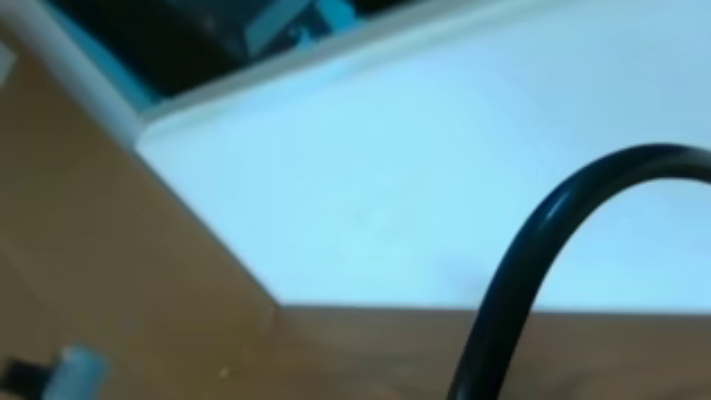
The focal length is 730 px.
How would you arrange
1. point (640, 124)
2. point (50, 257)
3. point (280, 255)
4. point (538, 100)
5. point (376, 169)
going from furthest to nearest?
1. point (280, 255)
2. point (50, 257)
3. point (376, 169)
4. point (538, 100)
5. point (640, 124)

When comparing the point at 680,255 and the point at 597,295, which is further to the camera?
the point at 597,295

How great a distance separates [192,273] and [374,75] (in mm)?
560

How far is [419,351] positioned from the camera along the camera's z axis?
2.994 feet

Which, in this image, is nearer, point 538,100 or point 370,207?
point 538,100

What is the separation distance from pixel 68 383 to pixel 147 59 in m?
0.716

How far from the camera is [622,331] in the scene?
732 mm

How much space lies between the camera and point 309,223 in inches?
38.63

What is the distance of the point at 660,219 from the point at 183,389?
2.524ft

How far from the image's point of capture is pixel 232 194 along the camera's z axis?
1.038 metres

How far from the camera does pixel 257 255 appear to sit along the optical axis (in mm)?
1141

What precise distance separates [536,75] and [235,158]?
1.564 feet

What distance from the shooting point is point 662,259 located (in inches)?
26.18

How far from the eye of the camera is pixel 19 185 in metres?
0.995

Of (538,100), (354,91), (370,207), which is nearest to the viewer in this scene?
(538,100)

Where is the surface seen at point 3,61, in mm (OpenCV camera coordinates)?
(-456, -181, 996)

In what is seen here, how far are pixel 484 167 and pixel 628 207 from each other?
144mm

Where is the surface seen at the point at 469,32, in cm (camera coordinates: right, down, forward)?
(9.6, -13.9, 60.2)

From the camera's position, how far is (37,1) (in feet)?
3.337

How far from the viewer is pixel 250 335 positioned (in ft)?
3.929

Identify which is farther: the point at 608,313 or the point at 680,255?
the point at 608,313

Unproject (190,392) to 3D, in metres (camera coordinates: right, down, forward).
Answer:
(-0.246, 0.291, 1.126)

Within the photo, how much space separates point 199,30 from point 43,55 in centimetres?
21.2
